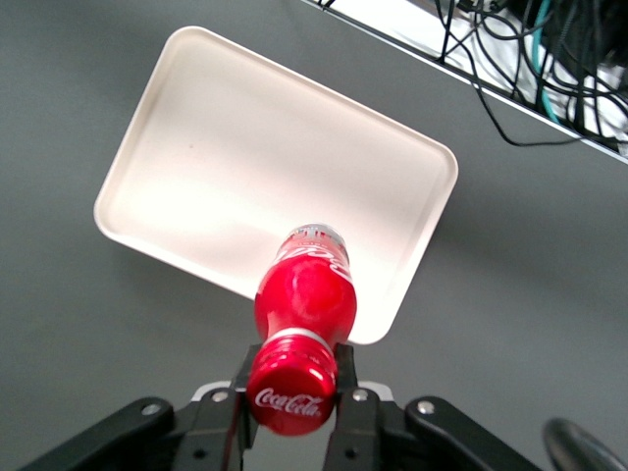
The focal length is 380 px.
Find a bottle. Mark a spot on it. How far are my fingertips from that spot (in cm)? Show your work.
Where the fingertips would meet: at (294, 366), depth ≈ 15.5 cm
Bottle: at (306, 304), depth ≈ 15.5 cm
Forward = object depth - fingertip depth = 15.5 - 15.5 = 0.0 cm
Right of the fingertips ≈ 0.5 cm
Down from the fingertips ≈ -2.5 cm
Distance = √(forward² + right² + down²) = √(0.0² + 0.5² + (-2.5)²) = 2.5 cm
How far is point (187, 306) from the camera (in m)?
0.46
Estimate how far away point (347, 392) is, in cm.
11.0
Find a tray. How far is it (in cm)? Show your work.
Position in the image: (240, 151)
Edges: (130, 122), (423, 253)
Apparent size = √((423 - 130)² + (253 - 122)²) = 321 px
Actual size ≈ 39.0 cm
Distance from the camera = focal length × actual size / apparent size = 380 × 39.0 / 321 = 46.2 cm
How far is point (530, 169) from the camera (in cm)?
50.1
